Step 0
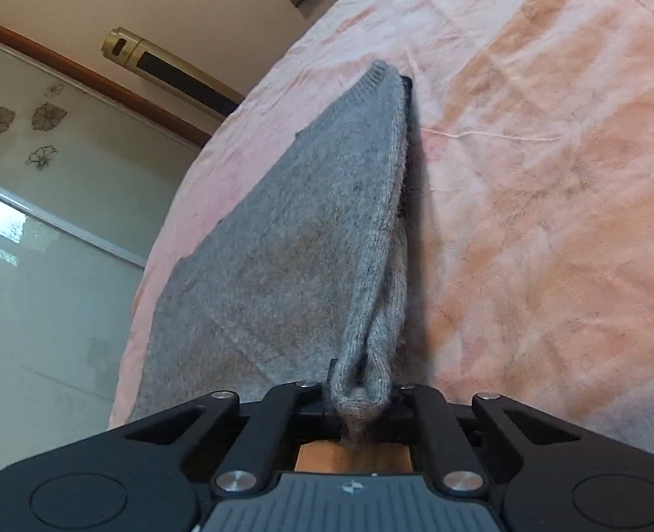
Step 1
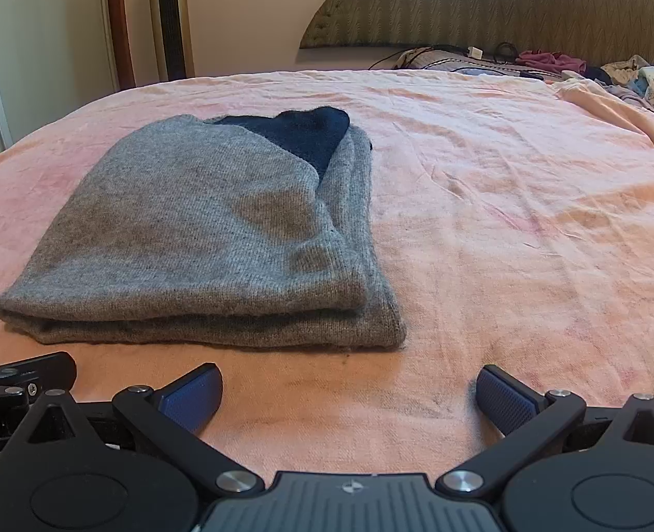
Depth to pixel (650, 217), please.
~22.0 centimeters
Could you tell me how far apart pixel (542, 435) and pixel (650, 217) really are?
~26.7 centimeters
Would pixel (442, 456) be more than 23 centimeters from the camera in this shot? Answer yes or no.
no
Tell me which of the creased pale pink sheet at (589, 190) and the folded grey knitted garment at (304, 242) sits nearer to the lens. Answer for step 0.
the creased pale pink sheet
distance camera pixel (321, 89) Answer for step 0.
~39.6 centimeters
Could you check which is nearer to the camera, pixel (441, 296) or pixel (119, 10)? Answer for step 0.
pixel (441, 296)
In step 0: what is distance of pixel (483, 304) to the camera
~13.2 centimeters
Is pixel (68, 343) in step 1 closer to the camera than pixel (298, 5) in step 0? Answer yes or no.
yes
